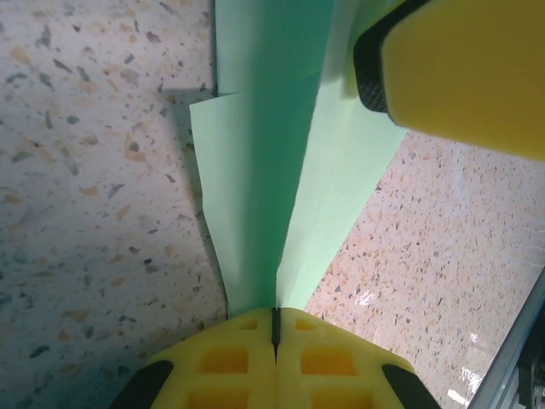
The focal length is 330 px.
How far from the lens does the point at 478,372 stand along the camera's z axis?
0.226 m

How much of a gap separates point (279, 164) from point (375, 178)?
5.2 cm

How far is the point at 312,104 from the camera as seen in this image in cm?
8.7

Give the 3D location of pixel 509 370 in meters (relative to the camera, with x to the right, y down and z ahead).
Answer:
(0.202, 0.141, 0.279)

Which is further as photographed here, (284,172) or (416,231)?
(416,231)

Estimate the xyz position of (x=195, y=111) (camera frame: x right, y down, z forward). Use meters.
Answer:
(-0.018, -0.021, 0.076)

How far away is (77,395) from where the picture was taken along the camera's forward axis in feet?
0.214

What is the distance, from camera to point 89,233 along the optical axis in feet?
0.211

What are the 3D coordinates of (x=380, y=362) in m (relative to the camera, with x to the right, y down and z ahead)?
(0.021, 0.030, 0.063)

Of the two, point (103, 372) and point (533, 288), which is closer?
point (103, 372)

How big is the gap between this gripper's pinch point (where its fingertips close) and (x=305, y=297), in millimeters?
15

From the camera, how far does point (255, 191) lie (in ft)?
0.280

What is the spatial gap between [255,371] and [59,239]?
4.4cm

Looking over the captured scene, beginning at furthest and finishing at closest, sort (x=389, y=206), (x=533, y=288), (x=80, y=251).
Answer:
(x=533, y=288)
(x=389, y=206)
(x=80, y=251)

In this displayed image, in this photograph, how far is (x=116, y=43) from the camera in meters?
0.065

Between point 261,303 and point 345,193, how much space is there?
0.046 meters

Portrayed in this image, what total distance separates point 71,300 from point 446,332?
190mm

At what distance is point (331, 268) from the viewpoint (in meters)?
0.114

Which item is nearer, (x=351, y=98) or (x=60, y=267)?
(x=60, y=267)

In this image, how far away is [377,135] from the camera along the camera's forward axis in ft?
0.394

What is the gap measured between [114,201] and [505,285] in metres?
0.287

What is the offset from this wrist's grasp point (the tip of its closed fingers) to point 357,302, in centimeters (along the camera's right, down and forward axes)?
(3.1, 0.3, 3.2)

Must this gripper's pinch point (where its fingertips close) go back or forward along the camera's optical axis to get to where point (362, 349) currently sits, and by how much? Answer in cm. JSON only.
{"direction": "back", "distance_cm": 2.6}

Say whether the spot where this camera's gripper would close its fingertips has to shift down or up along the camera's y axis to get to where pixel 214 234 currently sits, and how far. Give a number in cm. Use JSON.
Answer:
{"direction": "up", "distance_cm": 2.7}

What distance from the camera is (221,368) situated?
72 mm

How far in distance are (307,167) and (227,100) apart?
29 mm

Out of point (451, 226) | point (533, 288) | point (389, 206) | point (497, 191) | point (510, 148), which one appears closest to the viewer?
point (510, 148)
